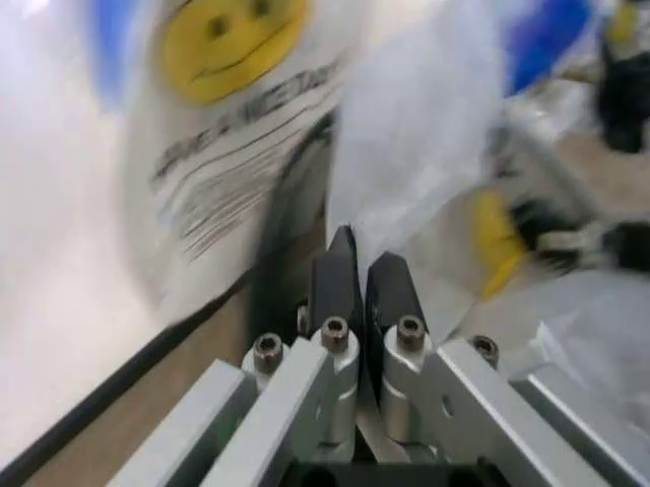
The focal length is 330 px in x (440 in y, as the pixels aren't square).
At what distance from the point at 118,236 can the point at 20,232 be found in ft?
0.280

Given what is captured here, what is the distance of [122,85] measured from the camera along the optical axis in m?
0.189

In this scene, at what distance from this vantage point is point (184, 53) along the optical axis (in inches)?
10.96

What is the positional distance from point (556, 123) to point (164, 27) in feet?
2.708

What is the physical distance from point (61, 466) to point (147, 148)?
46.1cm

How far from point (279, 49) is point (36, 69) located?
0.203 metres

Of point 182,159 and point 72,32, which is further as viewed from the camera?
point 182,159

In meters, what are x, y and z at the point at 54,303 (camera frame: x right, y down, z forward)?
(-0.299, 0.047, 0.361)

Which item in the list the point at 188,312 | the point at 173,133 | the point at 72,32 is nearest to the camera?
the point at 72,32

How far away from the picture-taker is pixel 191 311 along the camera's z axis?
484 millimetres

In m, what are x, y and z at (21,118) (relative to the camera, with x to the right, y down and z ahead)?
(-0.238, -0.076, 0.257)

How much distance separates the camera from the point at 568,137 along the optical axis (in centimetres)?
76.0

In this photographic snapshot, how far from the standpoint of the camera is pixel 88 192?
0.324 metres

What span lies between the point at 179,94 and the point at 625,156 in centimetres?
91.6

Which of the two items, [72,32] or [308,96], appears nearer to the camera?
[72,32]

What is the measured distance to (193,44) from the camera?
278 millimetres

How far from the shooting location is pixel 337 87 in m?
0.412

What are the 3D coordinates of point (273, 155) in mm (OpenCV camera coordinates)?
(-62, -85, 410)

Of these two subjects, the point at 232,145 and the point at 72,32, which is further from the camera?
the point at 232,145

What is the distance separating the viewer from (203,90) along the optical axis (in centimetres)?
30.9

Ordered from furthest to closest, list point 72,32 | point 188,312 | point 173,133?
point 188,312 → point 173,133 → point 72,32

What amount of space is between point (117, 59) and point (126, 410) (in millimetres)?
514

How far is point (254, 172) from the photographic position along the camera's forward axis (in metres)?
0.409
